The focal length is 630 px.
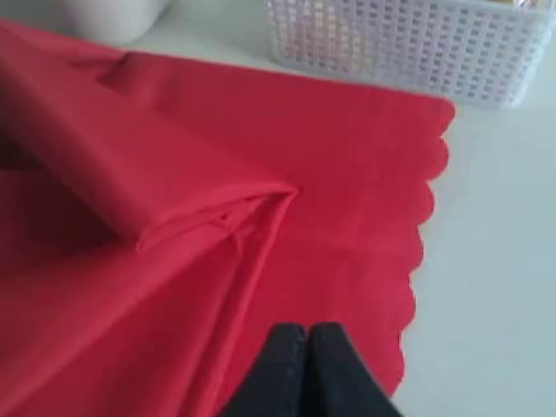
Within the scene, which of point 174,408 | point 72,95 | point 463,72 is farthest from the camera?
point 463,72

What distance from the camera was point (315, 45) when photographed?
0.468 m

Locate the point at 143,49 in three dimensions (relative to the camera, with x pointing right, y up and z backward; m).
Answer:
(-0.110, 0.131, -0.519)

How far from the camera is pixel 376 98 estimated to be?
433mm

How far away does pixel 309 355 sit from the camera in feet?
0.334

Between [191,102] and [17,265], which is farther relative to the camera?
[191,102]

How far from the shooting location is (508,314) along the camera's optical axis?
345 millimetres

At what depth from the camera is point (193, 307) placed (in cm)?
35.4

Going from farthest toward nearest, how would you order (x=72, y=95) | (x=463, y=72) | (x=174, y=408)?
(x=463, y=72), (x=72, y=95), (x=174, y=408)

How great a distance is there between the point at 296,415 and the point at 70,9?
458 millimetres

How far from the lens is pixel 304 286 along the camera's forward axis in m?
0.358

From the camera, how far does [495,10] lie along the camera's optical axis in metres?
0.391

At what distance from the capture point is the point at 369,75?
47.2cm

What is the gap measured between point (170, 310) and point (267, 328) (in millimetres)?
56

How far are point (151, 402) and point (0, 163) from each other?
0.199 meters

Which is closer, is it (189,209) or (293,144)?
(189,209)

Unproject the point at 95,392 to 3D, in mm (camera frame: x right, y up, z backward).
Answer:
(-91, -91, -321)

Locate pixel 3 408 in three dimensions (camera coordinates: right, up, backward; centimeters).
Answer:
(-12.8, -9.4, -30.5)

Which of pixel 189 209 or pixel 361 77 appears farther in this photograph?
pixel 361 77

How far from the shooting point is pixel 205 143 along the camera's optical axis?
1.327 feet

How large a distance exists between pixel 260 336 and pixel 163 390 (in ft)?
0.185

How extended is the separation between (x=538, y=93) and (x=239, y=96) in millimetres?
223

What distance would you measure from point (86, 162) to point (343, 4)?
0.209 meters
